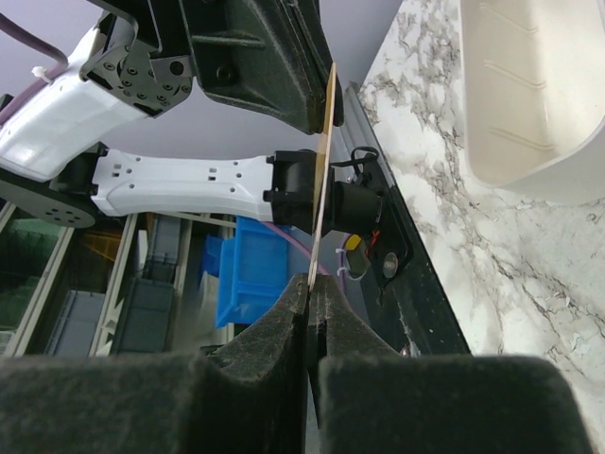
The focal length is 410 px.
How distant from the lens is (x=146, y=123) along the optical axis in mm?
719

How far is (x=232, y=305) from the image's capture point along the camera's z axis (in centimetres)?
69.7

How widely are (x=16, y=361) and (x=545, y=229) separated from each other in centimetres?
32.5

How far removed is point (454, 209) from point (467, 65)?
14.7cm

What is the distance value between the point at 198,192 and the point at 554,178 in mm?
347

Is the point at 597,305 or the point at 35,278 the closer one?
the point at 597,305

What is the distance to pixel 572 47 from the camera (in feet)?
0.953

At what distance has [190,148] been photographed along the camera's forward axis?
2.512 ft

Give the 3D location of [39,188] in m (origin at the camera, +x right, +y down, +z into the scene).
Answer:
(-0.264, -0.038, 0.431)

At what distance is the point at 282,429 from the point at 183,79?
268 millimetres

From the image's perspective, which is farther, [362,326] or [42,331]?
[42,331]

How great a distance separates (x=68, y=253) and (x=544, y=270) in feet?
8.710

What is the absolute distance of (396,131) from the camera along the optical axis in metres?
0.534

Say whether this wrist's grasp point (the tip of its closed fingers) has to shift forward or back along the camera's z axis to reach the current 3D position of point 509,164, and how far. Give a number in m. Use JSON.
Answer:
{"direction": "forward", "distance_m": 0.124}

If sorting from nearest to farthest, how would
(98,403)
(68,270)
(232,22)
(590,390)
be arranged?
1. (98,403)
2. (232,22)
3. (590,390)
4. (68,270)

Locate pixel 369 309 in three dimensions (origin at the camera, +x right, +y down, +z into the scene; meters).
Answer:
(0.085, 0.104, 0.511)

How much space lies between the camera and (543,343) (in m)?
0.274

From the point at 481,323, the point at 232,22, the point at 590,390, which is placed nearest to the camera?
the point at 232,22

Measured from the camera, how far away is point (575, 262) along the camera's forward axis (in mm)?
262

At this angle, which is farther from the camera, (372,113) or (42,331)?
(42,331)

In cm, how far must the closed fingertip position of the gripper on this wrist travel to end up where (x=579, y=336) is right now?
20.8

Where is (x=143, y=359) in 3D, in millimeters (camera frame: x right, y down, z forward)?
(-13, 11, 34)

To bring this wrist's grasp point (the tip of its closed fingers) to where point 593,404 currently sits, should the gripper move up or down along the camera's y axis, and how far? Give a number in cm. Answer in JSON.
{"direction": "down", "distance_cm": 8.9}

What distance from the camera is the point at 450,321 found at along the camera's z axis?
1.211ft

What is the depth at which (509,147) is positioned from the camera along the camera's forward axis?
27.9 cm

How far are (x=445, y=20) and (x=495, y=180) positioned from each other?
0.298 meters

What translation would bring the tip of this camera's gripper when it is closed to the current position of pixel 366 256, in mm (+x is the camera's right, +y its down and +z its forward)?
(80, 20, 388)
